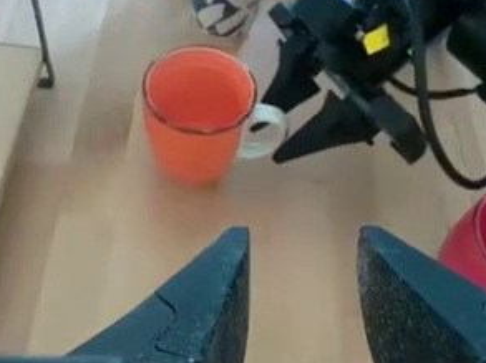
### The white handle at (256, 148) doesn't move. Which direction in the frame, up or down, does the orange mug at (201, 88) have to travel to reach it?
down

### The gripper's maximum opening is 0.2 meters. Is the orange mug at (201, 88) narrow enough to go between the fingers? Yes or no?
yes

